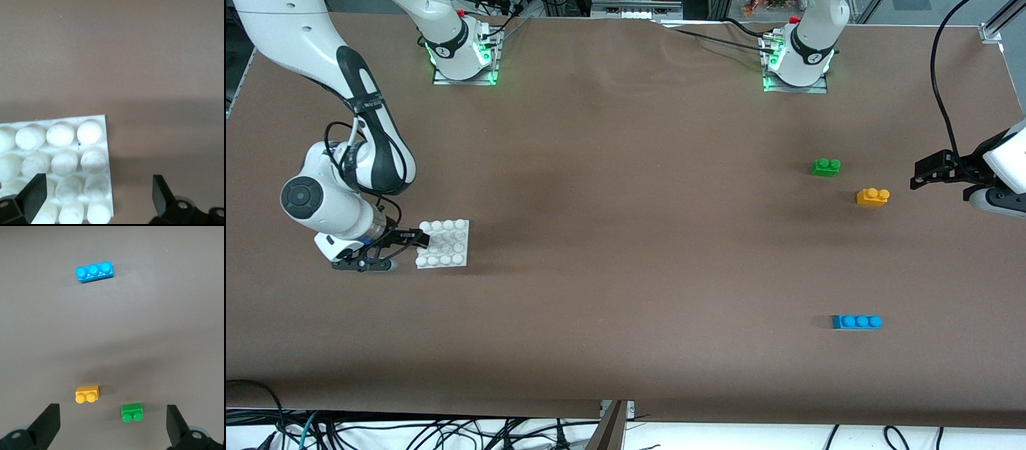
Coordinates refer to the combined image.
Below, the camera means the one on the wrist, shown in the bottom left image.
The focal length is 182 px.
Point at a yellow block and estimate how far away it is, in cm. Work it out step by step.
Location: (87, 394)
Opposite edges: (75, 395), (99, 393)
Apparent size = √((99 − 75)² + (395 − 393)²) = 24 px
Physical size ≈ 6.8 cm
Distance from the camera = focal length × physical size ÷ apparent size = 182 × 6.8 ÷ 24 = 51.6 cm
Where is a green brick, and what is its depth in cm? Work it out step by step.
Location: (132, 412)
Opposite edges: (121, 413), (142, 411)
Apparent size = √((142 − 121)² + (413 − 411)²) = 21 px
Physical size ≈ 6.4 cm
Distance from the camera = focal length × physical size ÷ apparent size = 182 × 6.4 ÷ 21 = 55.5 cm
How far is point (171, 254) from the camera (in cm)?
50.4
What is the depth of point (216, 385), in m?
0.58
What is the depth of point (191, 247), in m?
0.50
